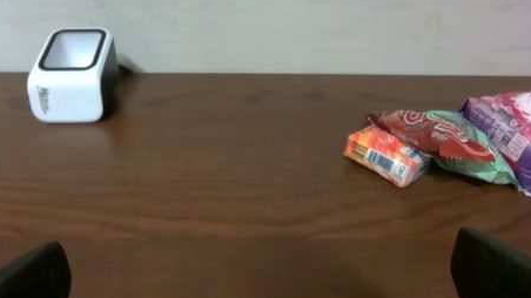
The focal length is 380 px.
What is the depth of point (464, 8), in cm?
57.4
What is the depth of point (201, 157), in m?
0.423
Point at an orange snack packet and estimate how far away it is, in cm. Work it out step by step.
Pixel: (376, 149)
Edges: (351, 134), (419, 175)
Size in pixels = sqrt((419 - 351)**2 + (175 - 134)**2) = 79 px
Real size ~ 7.8 cm
Depth = focal length * real size / size in pixels = 380 * 7.8 / 79 = 37.5 cm
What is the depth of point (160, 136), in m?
0.458
